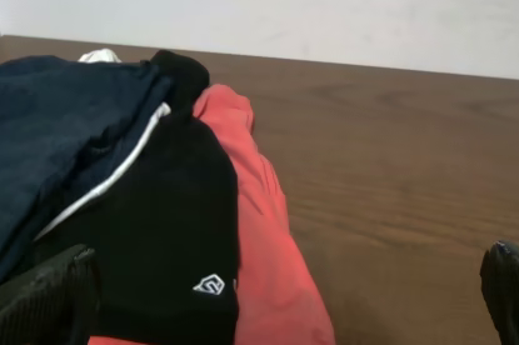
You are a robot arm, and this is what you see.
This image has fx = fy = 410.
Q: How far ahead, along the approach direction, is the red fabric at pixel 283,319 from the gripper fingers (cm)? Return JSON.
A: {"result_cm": 9.2}
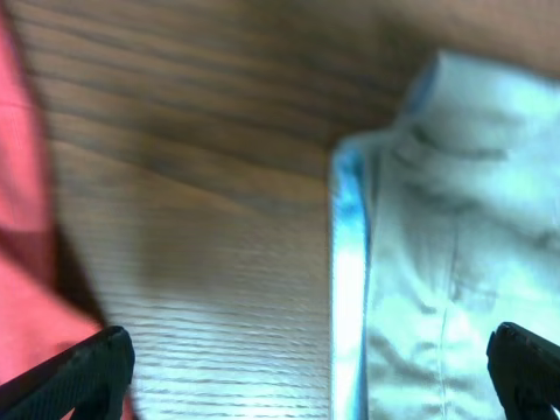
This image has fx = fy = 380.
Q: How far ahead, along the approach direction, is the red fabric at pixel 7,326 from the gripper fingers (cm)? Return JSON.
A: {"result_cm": 3.2}
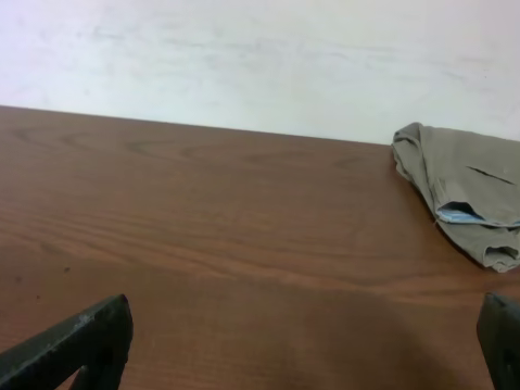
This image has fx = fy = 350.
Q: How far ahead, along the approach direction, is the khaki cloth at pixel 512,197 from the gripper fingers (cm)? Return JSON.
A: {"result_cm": 32.6}
